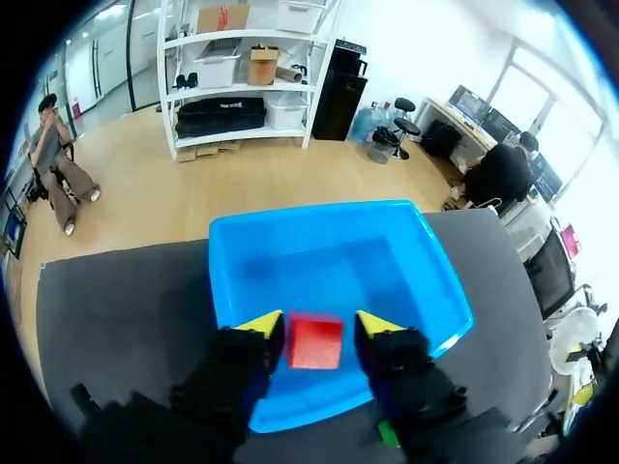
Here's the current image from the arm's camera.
The depth at pixel x=323, y=190 is 138.0 cm.
The distance of pixel x=358, y=274 from pixel x=237, y=95 is about 178.0 cm.
Of pixel x=427, y=116 and pixel x=210, y=300, the one with the larger depth is pixel x=427, y=116.
Seen from the camera, of pixel x=409, y=210 and pixel x=192, y=287 the further one is pixel x=409, y=210.
From pixel x=210, y=300 to pixel x=409, y=210 it is 24.7 cm.
The camera is separated from pixel x=358, y=274 by 23.7 cm.
Along the camera's viewing axis, pixel x=237, y=95 is 130.2 cm out.
